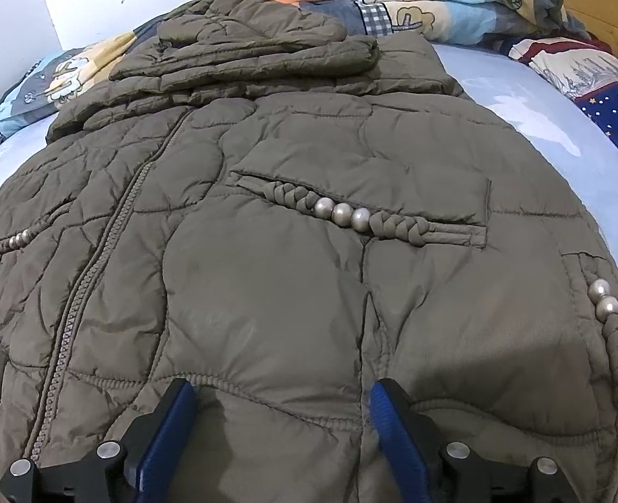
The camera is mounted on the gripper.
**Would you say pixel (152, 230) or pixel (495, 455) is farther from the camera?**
It would be pixel (152, 230).

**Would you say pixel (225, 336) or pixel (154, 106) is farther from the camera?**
It would be pixel (154, 106).

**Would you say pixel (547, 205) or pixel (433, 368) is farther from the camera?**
It would be pixel (547, 205).

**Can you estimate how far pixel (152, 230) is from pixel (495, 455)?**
They're about 17.7 centimeters apart.

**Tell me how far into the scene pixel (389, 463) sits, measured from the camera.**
It's 7.7 centimeters away.

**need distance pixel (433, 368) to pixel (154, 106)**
I'd say 33.1 centimeters.

